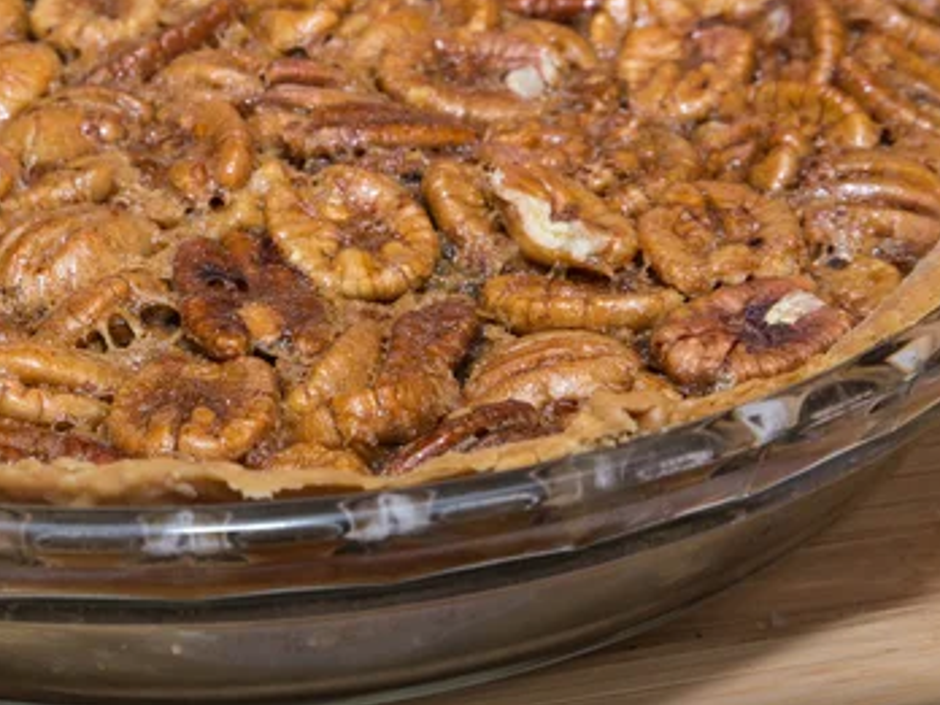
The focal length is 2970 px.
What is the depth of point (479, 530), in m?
0.361
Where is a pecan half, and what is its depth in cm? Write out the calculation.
Pixel: (746, 333)
Edges: (652, 355), (846, 314)
Apparent size = sqrt((846 - 652)^2 + (355 - 314)^2) = 198 px
Actual size: about 2.8 cm
Depth = focal length * actual size / apparent size = 2970 * 2.8 / 198 = 42.0 cm
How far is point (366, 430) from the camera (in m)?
0.405
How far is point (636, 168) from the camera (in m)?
0.455
